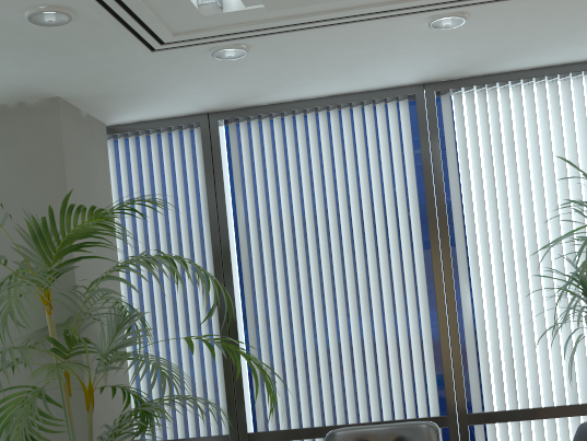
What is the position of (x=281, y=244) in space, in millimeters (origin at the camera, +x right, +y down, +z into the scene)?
(-83, 171, 6798)

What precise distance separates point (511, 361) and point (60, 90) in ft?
11.1

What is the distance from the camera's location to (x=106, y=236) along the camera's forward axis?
21.9 feet

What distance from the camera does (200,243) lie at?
22.9 ft

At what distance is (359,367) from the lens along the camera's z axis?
6.62m

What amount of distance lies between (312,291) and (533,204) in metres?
1.65

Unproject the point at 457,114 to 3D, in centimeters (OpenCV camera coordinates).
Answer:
(113, -72, 672)

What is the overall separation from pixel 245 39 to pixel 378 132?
5.51 ft

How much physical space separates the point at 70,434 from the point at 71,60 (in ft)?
6.82

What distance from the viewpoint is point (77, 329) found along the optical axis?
5748 millimetres

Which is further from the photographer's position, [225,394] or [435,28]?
[225,394]

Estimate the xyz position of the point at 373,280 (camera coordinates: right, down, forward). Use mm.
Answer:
(555, 418, 6683)

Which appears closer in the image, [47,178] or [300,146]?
[47,178]

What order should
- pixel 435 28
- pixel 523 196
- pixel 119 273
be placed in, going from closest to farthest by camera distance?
pixel 435 28, pixel 523 196, pixel 119 273

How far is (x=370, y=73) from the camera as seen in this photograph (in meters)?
6.33

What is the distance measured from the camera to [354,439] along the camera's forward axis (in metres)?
5.24

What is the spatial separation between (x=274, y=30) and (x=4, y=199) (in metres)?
2.13

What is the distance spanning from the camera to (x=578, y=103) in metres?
6.58

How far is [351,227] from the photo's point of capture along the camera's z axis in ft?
22.3

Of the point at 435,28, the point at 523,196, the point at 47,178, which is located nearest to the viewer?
the point at 435,28

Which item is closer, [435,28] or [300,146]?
[435,28]

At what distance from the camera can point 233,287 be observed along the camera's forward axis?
265 inches

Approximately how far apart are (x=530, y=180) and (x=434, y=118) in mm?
773
